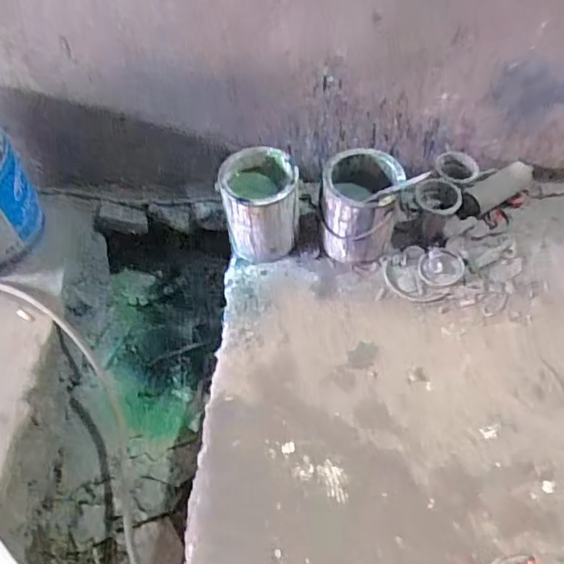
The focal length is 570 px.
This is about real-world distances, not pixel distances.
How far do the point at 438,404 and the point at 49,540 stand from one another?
0.850 meters

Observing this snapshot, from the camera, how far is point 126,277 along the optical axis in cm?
159.9

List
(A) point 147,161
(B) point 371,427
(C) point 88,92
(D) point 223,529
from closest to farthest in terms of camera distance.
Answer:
1. (D) point 223,529
2. (B) point 371,427
3. (C) point 88,92
4. (A) point 147,161

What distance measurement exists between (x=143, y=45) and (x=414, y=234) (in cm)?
70.7

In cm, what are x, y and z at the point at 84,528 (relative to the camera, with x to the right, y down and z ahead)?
(-42.7, 53.3, 123.0)

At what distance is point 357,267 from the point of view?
1.296 metres

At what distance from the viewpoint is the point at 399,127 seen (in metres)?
1.303

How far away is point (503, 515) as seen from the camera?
0.983 metres

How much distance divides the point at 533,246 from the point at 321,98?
596mm

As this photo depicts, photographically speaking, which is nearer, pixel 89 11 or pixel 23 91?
pixel 89 11

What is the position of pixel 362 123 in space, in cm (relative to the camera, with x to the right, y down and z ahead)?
(18.4, -36.2, 130.4)

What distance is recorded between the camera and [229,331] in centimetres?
120.6

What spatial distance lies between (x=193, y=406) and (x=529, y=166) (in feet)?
3.298

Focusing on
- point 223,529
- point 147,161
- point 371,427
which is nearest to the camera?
point 223,529

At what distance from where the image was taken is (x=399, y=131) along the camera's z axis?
131.7 cm

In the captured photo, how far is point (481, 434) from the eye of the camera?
3.552 feet

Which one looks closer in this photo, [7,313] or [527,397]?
[527,397]

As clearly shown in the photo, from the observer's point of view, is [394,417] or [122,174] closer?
[394,417]

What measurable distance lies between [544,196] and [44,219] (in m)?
1.229

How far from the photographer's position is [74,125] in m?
1.312

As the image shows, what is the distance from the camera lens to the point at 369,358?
117.7 cm

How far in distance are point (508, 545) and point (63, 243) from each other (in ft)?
3.889

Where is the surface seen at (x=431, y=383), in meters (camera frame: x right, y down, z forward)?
(0.298, 0.203, 1.141)
